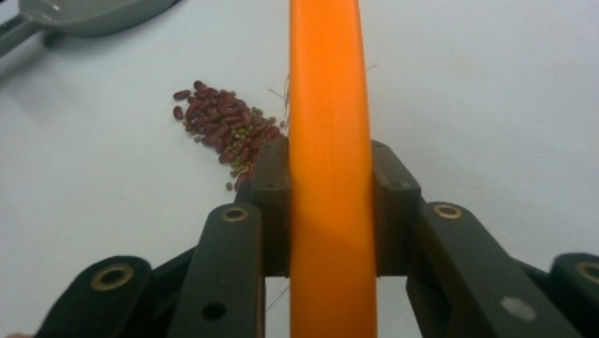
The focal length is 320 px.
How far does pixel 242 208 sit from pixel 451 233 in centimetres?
4.4

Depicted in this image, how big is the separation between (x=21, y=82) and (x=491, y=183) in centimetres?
44.5

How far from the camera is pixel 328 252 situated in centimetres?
7.5

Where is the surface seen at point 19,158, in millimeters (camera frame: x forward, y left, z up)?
(275, 245, 9)

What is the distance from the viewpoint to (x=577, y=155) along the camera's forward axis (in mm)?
200

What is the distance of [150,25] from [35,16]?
113mm

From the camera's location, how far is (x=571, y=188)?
191 millimetres

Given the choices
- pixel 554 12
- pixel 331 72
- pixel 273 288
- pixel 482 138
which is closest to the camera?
pixel 331 72

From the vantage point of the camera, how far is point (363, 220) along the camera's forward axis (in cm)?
7.6

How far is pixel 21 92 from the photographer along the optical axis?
0.322 metres

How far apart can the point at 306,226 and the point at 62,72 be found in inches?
14.73

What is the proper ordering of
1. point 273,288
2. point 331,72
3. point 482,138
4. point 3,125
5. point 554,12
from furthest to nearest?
point 3,125 → point 554,12 → point 482,138 → point 273,288 → point 331,72

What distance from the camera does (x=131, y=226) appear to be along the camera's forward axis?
225mm

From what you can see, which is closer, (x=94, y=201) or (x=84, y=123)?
(x=94, y=201)

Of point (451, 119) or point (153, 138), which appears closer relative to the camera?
point (451, 119)

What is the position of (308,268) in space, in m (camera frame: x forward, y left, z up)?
(0.074, -0.002, -0.023)

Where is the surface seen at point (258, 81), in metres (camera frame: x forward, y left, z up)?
(0.278, 0.036, 0.077)

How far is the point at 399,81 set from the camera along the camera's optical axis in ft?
0.832

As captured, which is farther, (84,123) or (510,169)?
(84,123)

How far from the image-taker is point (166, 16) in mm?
351

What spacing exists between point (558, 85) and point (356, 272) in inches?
9.71

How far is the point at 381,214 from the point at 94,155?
27.0 centimetres

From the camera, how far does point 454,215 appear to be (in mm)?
69
